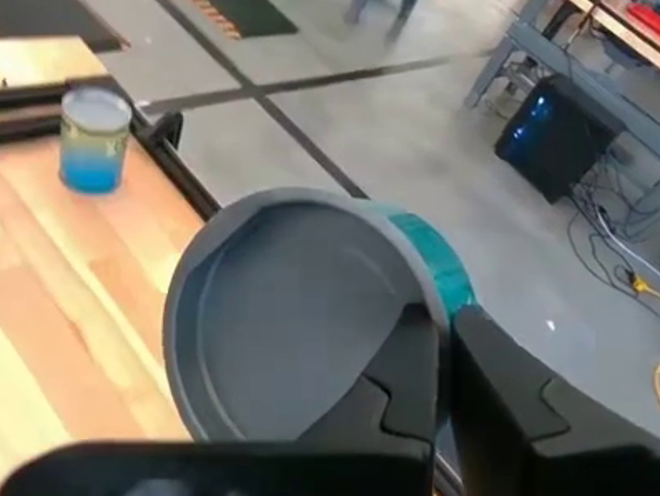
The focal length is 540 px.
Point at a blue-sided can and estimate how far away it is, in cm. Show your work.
Location: (95, 138)
Edges: (91, 194), (98, 88)
Size in pixels = √((98 − 91)² + (194 − 88)²) = 106 px
True size ≈ 11.9 cm
Distance from the camera = focal length × true size / size in pixels = 540 × 11.9 / 106 = 60.6 cm
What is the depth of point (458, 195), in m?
2.526
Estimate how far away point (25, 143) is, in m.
0.624
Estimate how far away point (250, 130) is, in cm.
216.2
